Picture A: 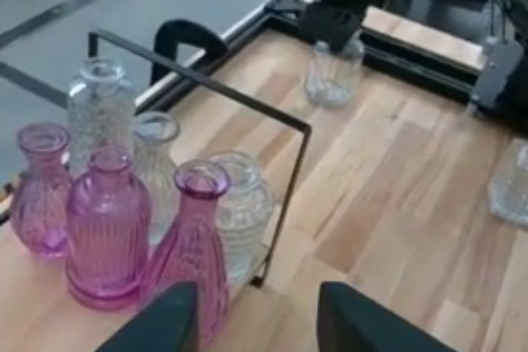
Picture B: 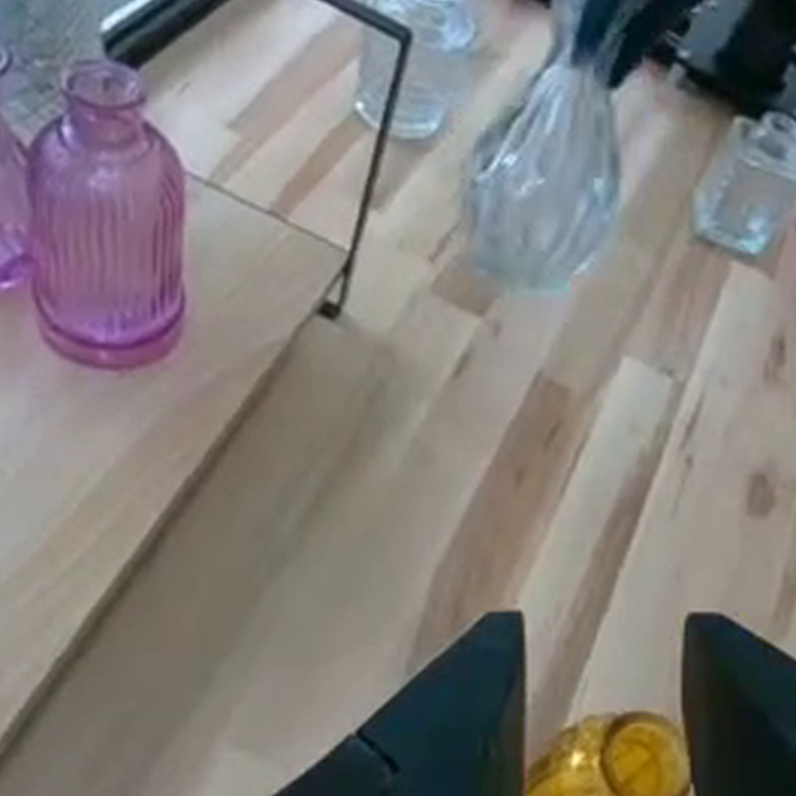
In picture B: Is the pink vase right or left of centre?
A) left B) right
A

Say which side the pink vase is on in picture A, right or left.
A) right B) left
B

